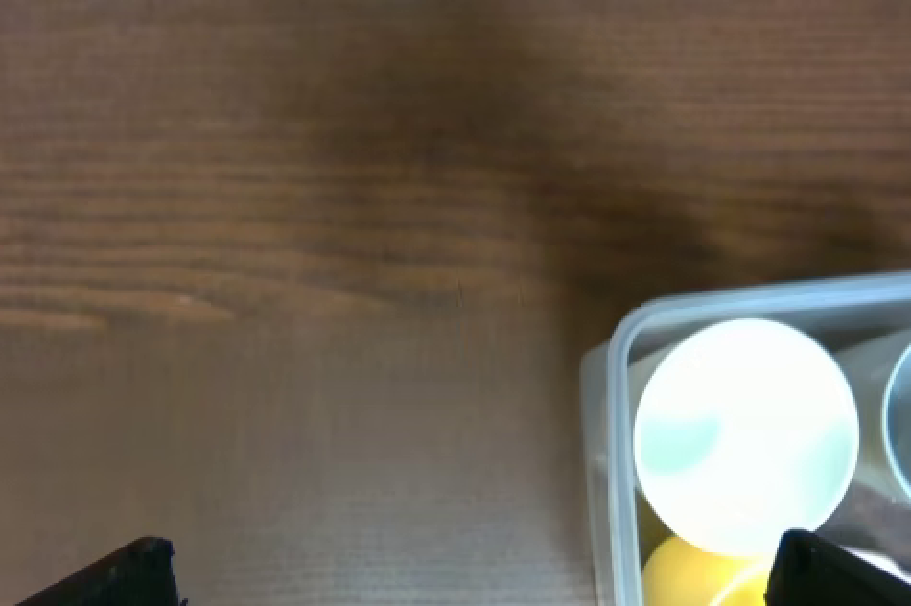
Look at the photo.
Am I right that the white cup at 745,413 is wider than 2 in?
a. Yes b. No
a. Yes
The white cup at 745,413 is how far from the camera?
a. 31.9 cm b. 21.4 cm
b. 21.4 cm
